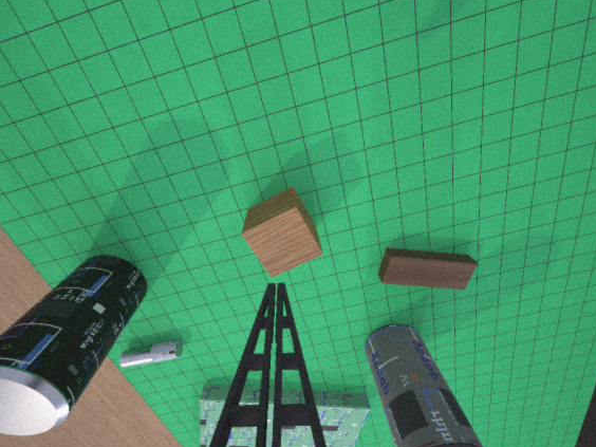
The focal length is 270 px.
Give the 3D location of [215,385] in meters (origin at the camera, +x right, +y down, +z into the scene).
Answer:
(-0.107, 0.206, 0.349)

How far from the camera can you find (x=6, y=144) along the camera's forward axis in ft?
0.672

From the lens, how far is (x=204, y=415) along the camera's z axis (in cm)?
34.7

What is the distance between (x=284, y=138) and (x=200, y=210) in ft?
0.324

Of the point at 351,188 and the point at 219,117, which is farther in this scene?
the point at 351,188

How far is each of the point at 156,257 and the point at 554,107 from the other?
364 mm

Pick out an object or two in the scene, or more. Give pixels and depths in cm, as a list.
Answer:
- book [296,441]: 38.4 cm
- block [281,233]: 20.4 cm
- battery [151,353]: 29.7 cm
- can [50,351]: 16.7 cm

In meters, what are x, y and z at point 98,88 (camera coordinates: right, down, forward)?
(-0.148, -0.100, 0.192)

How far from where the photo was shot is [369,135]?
22.1 cm

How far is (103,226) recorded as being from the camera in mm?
242

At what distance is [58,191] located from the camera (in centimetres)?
22.5

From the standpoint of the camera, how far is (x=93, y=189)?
0.741 ft

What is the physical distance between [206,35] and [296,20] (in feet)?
0.206

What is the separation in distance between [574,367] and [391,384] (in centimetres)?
29.1

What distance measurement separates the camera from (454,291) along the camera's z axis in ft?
0.989

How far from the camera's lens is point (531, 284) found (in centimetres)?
30.4
